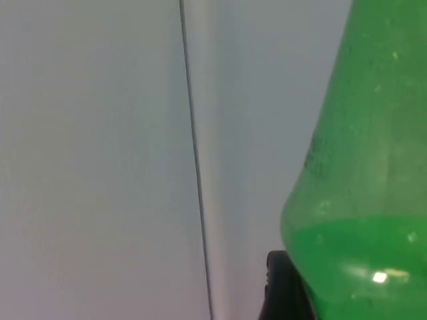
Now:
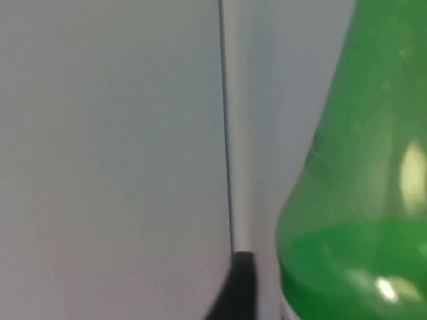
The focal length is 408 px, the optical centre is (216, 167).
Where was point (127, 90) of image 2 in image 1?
[124, 244]
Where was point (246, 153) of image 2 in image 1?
[221, 270]
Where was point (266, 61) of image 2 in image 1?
[235, 199]
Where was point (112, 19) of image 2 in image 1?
[112, 196]
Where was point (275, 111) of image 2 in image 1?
[244, 234]
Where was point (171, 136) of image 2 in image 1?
[159, 270]
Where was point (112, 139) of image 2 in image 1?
[112, 282]
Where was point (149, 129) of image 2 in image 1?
[141, 269]
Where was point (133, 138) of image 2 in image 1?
[129, 278]
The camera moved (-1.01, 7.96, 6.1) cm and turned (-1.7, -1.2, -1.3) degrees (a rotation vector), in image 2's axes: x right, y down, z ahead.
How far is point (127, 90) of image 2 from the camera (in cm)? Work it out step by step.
In image 1: (124, 244)
Lens distortion: small
Corrected for the turn = (124, 244) rotated by (1.7, 1.2, 1.3) degrees = (132, 229)
Shift in y = 229 - 90 = 139 px
Pixels from centre = 229 - 167 = 62 px
Depth = (focal length · move down - pixels from centre · move ahead) / shift = (408 · 7.96 - 62 · 6.1) / 139 = (3247.68 - 378.2) / 139 = 2869.48 / 139 = 20.6 cm
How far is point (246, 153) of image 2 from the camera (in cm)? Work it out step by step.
In image 1: (221, 270)
Lens distortion: small
Corrected for the turn = (221, 270) rotated by (1.7, 1.2, 1.3) degrees = (227, 257)
Shift in y = 257 - 153 = 104 px
Pixels from centre = 257 - 167 = 90 px
Depth = (focal length · move down - pixels from centre · move ahead) / shift = (408 · 7.96 - 90 · 6.1) / 104 = (3247.68 - 549) / 104 = 2698.68 / 104 = 25.9 cm
